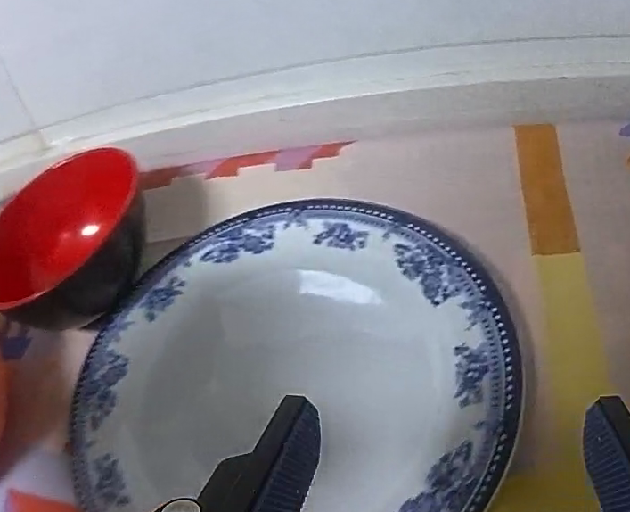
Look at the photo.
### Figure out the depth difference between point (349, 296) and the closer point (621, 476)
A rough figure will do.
18 cm

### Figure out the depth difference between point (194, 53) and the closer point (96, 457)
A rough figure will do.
9 cm

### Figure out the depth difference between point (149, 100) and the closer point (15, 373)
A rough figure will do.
6 cm

